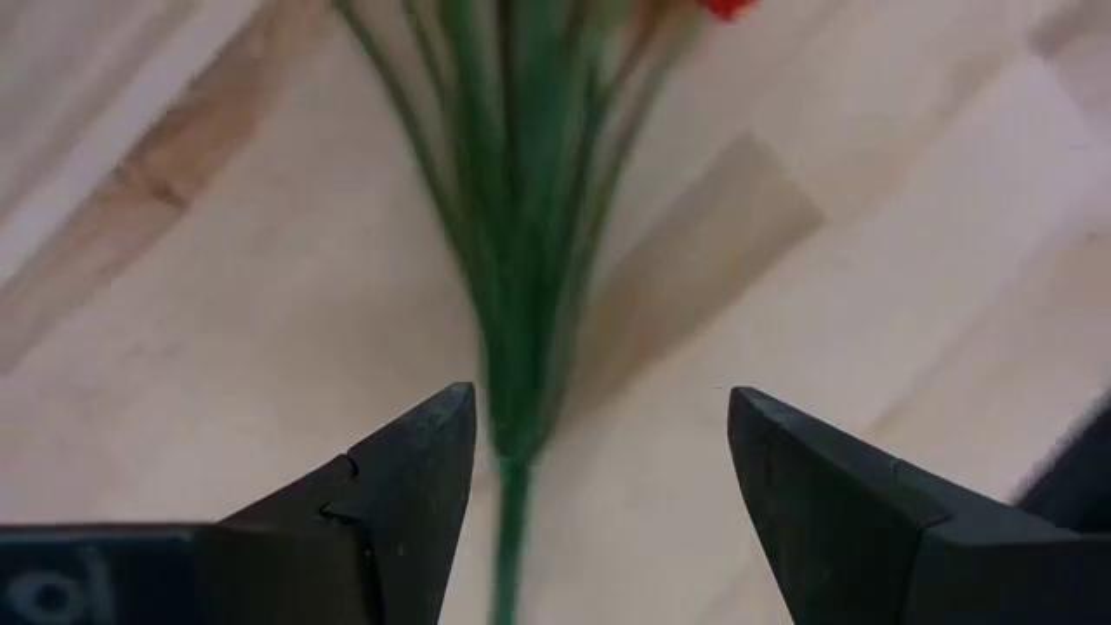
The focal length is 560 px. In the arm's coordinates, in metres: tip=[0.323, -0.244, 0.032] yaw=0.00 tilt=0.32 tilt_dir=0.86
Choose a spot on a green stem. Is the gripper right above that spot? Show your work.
Green stem: at (509, 408)
Spot straight below the gripper: (575, 382)
Gap right in the image ≈ -0.017 m
Gap up in the image ≈ -0.005 m
Image right, in the arm's axes = (cos(yaw), sin(yaw)) = (cos(0.00), sin(0.00)) = (1.000, 0.000)
Image up, in the arm's axes = (-sin(yaw), cos(yaw)) = (0.000, 1.000)
Move = gap right * image right + gap up * image up = -0.017 * (1.000, 0.000) + (-0.005) * (0.000, 1.000) = (-0.017, -0.005) m
New position = tip + move = (0.323, -0.244) + (-0.017, -0.005) = (0.306, -0.249) m
Length of the move = sqrt((-0.017)^2 + (-0.005)^2) = 0.018 m
Lined up (within 0.02 m)? 0.018 < 0.02, so yes
